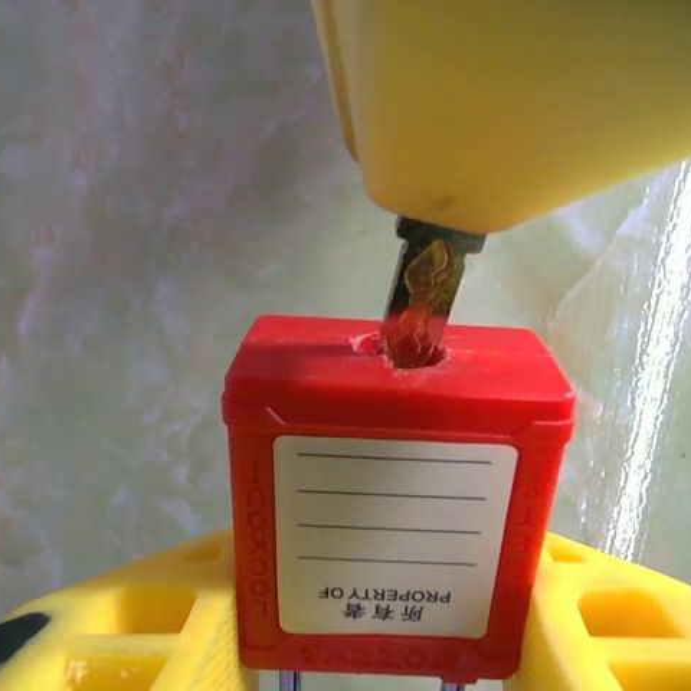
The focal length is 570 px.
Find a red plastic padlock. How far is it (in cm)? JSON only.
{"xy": [396, 491], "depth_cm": 6.3}
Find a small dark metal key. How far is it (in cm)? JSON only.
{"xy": [418, 295], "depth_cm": 6.3}
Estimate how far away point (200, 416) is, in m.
0.20
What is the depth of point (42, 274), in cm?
20.6
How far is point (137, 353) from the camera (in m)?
0.20
